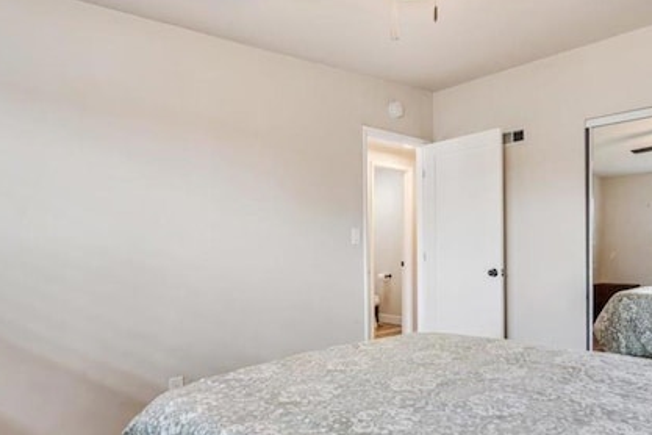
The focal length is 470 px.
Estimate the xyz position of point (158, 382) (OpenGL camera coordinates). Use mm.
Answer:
(-964, -955, -2676)

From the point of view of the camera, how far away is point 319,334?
3.39m

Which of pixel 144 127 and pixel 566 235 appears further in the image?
pixel 566 235

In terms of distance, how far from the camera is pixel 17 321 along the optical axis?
231 centimetres

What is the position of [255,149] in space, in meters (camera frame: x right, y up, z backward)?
(-0.47, 0.44, -3.16)

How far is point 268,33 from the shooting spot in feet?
9.83

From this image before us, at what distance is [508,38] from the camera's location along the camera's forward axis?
3090 mm

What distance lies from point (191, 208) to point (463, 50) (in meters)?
2.11

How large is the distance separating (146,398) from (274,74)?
2.21 meters

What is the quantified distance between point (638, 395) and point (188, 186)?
7.98 ft

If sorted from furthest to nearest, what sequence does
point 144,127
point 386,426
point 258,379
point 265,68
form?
point 265,68, point 144,127, point 258,379, point 386,426

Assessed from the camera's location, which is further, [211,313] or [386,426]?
[211,313]

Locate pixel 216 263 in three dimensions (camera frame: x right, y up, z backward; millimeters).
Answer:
(-685, -295, -2950)

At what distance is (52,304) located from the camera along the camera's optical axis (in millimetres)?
2403

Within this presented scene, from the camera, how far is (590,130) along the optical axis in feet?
10.6

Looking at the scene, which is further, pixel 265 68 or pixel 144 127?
pixel 265 68

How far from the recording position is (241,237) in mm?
3067

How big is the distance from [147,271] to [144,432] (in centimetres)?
148

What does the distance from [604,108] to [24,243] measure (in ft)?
11.6

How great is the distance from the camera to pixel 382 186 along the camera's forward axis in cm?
678

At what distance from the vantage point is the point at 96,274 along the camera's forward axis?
99.8 inches

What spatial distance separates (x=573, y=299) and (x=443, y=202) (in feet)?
4.09

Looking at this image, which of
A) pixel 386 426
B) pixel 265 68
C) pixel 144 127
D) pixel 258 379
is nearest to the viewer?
pixel 386 426
